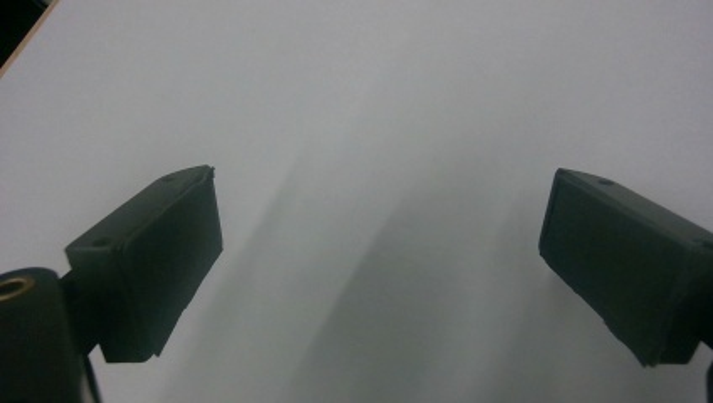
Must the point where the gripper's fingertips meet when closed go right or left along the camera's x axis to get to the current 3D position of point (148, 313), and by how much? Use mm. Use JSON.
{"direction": "left", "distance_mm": 43}

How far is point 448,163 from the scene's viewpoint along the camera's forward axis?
0.138 m

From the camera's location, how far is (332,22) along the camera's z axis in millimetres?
185

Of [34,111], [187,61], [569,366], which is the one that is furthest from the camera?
[34,111]

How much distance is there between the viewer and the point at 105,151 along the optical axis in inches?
8.45

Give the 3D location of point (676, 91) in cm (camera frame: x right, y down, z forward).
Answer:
(10.5, -3.6, 11.9)

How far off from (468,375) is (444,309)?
0.021 meters

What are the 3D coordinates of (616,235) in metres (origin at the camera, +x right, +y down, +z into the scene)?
(0.052, 0.007, 0.073)

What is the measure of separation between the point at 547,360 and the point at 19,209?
0.293 metres

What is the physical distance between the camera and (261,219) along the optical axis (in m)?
0.161

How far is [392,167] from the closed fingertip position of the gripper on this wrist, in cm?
4.1

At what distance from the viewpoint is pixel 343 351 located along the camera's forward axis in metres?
0.129

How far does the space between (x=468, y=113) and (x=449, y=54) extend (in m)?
0.031

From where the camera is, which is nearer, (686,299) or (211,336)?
(686,299)

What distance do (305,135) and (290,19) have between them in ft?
0.246

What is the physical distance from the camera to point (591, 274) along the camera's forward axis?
0.261 feet

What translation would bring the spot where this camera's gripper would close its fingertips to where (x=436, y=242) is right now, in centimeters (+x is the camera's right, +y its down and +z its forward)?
(2.4, 1.9, 2.2)

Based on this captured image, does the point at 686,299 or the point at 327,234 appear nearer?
the point at 686,299

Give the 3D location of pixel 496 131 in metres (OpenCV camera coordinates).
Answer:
(0.052, -0.026, 0.135)

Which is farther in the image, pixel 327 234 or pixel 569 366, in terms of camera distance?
pixel 327 234

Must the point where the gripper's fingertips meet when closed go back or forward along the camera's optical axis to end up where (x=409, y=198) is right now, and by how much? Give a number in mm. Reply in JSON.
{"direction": "forward", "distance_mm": 31}

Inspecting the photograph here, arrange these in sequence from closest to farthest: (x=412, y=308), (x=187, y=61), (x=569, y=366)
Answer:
(x=569, y=366) < (x=412, y=308) < (x=187, y=61)

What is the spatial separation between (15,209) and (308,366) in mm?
223

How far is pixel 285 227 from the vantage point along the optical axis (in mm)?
156

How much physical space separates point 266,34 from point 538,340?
0.627 feet

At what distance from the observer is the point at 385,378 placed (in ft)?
0.395

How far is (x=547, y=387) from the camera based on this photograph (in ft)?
0.346
